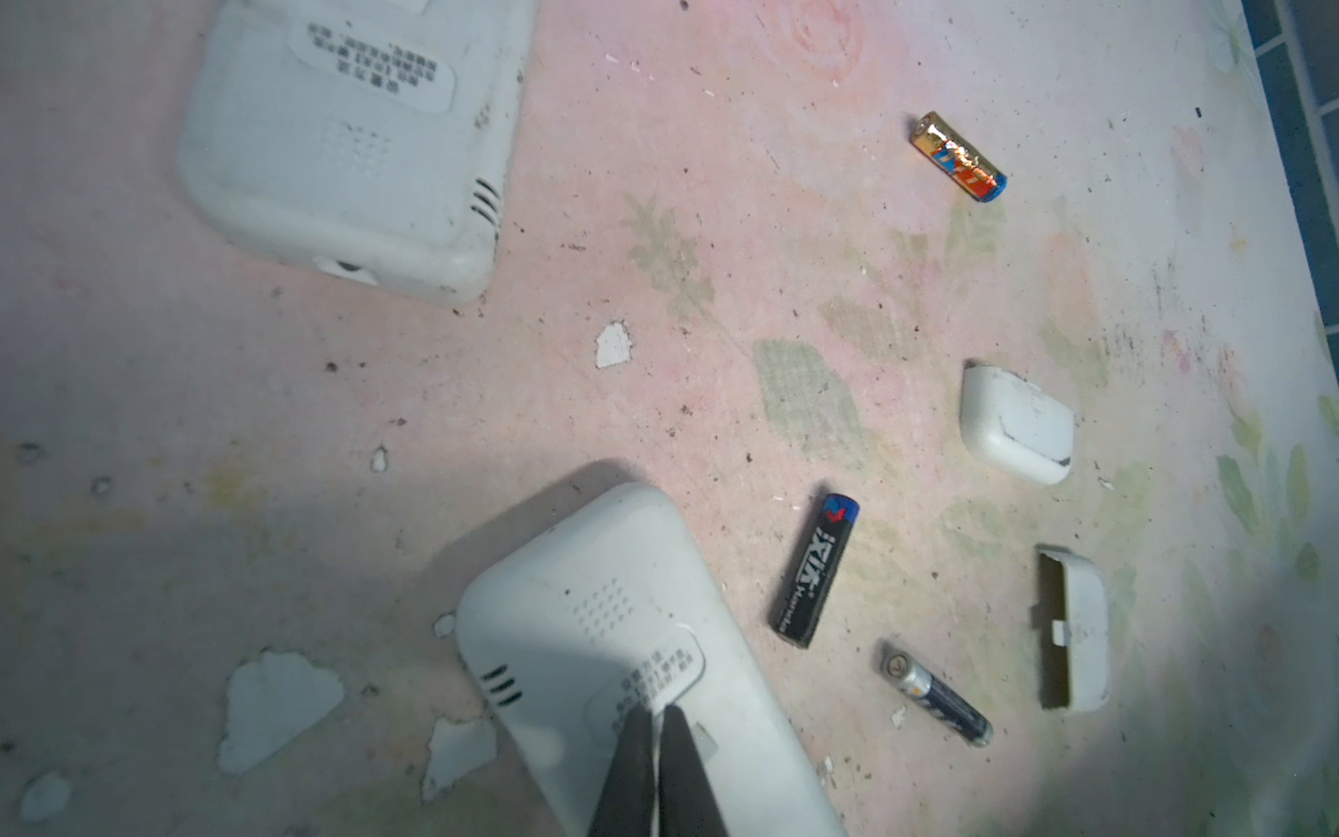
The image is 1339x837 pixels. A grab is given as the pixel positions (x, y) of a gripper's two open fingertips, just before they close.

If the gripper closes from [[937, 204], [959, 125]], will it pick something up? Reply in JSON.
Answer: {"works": true}

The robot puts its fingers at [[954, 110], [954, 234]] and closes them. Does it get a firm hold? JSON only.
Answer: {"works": true}

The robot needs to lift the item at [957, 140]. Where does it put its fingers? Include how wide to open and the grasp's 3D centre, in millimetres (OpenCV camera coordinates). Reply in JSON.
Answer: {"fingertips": [[888, 112], [1006, 213]], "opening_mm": 69, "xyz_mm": [118, -107, 184]}

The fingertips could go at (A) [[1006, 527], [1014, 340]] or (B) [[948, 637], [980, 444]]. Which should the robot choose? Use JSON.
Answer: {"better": "A", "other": "finger_hits_object"}

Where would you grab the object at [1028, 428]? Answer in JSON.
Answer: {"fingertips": [[1004, 502], [1015, 361]]}

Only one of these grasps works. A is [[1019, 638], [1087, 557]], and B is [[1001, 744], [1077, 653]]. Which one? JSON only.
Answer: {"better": "A", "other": "finger_hits_object"}

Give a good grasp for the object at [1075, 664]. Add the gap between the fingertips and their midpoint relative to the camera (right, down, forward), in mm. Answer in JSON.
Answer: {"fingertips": [[1001, 624], [1110, 591]], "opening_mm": 72, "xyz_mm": [159, 54, 182]}

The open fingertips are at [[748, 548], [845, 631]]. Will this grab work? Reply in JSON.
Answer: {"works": true}

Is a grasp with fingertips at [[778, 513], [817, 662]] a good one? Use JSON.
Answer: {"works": false, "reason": "slips"}

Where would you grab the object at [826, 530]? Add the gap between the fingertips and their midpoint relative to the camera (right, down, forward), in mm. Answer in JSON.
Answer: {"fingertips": [[769, 538], [844, 591]], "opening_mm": 31, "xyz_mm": [46, 30, 138]}

